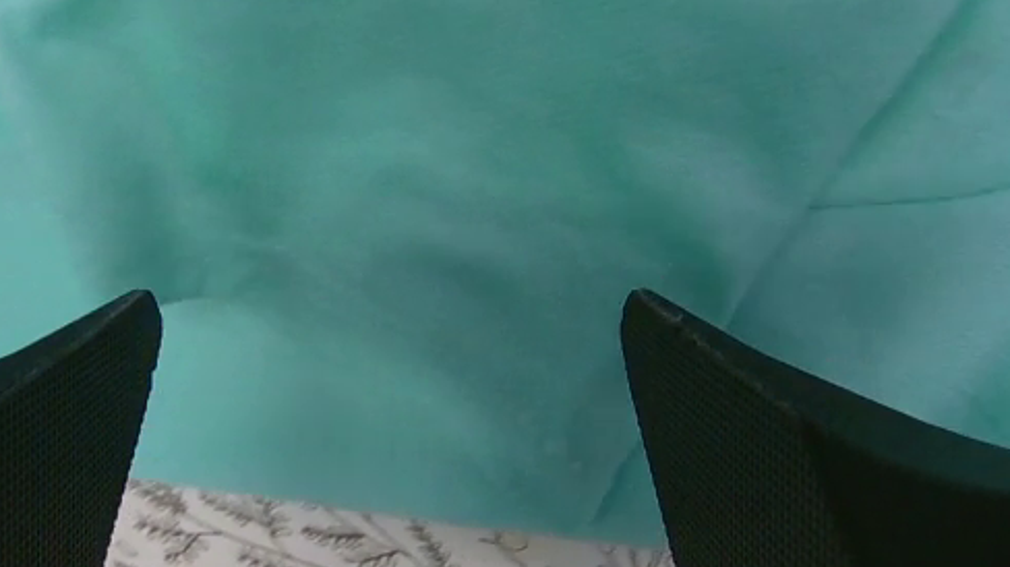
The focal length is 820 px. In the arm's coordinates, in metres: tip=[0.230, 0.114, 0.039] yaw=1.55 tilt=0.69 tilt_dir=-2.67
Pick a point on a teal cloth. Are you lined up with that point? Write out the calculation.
Teal cloth: pixel (388, 32)
Where the gripper would land if lowered vertically: (435, 264)
Offset right in the picture ≈ -0.010 m
Offset up in the picture ≈ 0.048 m
Picture right, in the arm's axes = (cos(yaw), sin(yaw)) = (cos(1.55), sin(1.55)) = (0.021, 1.000)
Picture up, in the arm's axes = (-sin(yaw), cos(yaw)) = (-1.000, 0.021)
Move = offset right × picture right + offset up × picture up = -0.010 × (0.021, 1.000) + 0.048 × (-1.000, 0.021) = (-0.048, -0.009) m
New position = tip + move = (0.230, 0.114) + (-0.048, -0.009) = (0.182, 0.105) m
Distance to move = √((-0.048)² + (-0.009)²) = 0.049 m
Lined up (within 0.02 m)? 0.049 ≥ 0.02, so no
